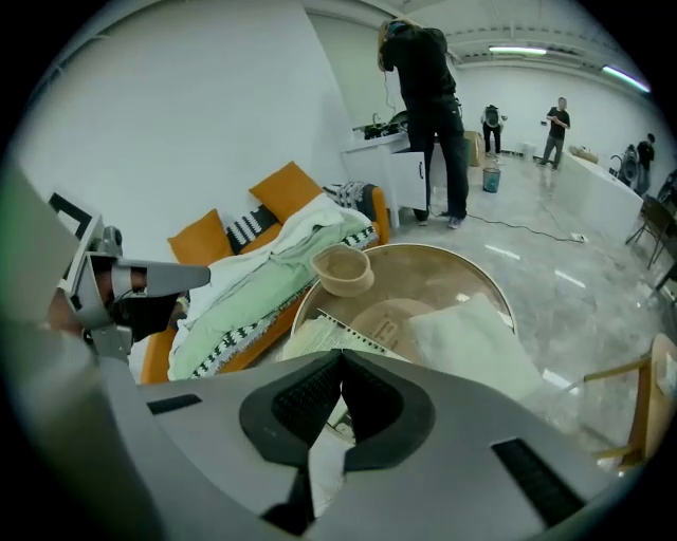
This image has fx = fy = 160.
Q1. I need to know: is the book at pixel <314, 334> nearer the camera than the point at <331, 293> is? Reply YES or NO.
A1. YES

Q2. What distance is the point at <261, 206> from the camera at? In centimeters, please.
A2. Its depth is about 103.6 centimeters.

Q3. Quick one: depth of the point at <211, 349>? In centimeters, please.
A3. 58.5 centimeters.

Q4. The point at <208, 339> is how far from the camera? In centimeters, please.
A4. About 60.0 centimeters.

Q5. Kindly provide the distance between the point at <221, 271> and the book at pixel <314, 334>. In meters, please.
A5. I get 0.765 meters.

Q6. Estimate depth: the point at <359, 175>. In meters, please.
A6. I'd say 1.355 meters.

